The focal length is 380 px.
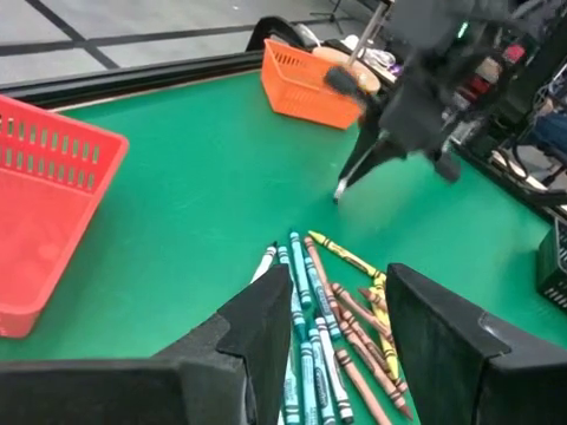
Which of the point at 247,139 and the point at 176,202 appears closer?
the point at 176,202

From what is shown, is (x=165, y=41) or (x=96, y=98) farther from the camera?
(x=165, y=41)

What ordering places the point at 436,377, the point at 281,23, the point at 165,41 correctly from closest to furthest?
the point at 436,377 < the point at 281,23 < the point at 165,41

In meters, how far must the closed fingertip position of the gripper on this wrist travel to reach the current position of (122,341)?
0.190

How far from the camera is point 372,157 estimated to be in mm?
415

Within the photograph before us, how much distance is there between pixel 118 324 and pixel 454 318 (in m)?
0.234

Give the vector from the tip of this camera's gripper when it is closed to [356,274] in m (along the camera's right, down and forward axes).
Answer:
(0.056, 0.042, 0.266)

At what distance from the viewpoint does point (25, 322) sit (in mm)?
202

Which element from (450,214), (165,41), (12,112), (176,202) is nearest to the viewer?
(12,112)

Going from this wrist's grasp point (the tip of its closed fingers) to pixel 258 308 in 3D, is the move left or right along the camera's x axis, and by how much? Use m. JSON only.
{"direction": "left", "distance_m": 0.021}

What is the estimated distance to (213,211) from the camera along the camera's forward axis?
35.5 centimetres

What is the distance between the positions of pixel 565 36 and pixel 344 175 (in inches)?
16.63

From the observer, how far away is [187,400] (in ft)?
0.127

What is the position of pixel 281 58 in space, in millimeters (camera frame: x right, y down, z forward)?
(-2, -230, 572)

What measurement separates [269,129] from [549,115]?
2.236m

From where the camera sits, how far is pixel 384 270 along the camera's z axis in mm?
397

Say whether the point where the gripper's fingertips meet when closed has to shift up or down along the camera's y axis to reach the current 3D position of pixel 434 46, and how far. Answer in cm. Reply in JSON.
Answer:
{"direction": "up", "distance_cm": 16.2}

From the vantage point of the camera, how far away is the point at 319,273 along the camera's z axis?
0.345m

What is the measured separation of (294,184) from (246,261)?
0.137 metres

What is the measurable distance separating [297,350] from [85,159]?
21.4 centimetres

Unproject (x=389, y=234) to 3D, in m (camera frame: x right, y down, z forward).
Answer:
(0.125, 0.026, 0.446)

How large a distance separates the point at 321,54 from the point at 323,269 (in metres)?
0.472

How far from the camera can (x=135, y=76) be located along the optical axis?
1.383 feet

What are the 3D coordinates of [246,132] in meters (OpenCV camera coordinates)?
(-0.045, -0.097, 0.467)

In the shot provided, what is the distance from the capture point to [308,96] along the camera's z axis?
51.2cm

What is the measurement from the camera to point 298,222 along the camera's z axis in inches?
15.51

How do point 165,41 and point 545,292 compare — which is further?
point 165,41
